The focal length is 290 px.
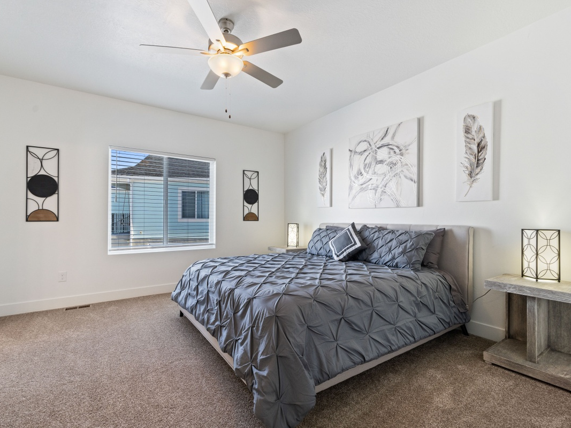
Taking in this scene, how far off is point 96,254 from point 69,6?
2.73 m

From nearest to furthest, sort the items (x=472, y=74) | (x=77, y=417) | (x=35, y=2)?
(x=77, y=417) < (x=35, y=2) < (x=472, y=74)

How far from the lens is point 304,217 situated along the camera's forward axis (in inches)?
192

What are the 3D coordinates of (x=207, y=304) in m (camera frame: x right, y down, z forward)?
(-0.61, 0.71, 2.26)

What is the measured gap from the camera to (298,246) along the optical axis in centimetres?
477

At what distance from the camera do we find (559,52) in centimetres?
222

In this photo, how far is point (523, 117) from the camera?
2.40 metres

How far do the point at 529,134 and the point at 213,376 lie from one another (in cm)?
308

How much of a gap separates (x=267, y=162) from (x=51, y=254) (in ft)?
11.0

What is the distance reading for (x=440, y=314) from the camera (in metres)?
2.34

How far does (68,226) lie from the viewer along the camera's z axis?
352 cm

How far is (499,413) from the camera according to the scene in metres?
1.61

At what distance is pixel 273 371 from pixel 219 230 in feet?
11.4

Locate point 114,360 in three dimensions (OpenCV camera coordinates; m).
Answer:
(-1.31, 1.12, 2.20)

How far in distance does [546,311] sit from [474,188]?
111cm

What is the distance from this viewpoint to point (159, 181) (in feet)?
13.9

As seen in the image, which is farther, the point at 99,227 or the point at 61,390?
the point at 99,227

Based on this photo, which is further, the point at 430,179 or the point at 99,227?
the point at 99,227

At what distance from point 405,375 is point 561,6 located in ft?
9.64

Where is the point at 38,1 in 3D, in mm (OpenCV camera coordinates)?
(-1815, -1557, 2107)

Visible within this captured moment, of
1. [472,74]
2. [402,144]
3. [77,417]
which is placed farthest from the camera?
[402,144]

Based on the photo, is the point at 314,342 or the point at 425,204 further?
the point at 425,204

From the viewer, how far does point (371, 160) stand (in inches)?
144
